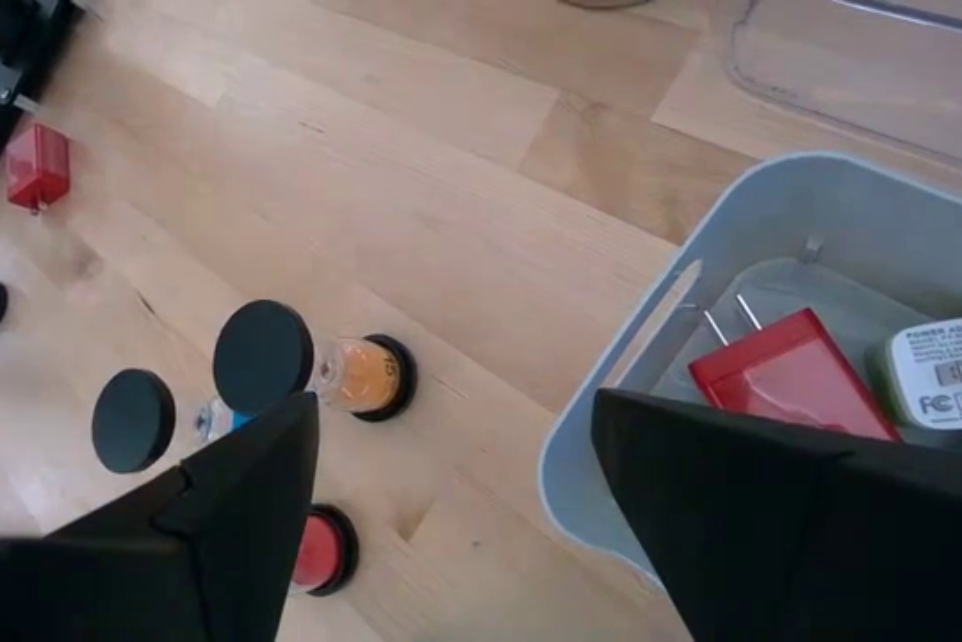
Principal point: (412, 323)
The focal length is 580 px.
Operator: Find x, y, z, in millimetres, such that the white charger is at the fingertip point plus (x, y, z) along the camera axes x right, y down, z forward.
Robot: (150, -5, 65)
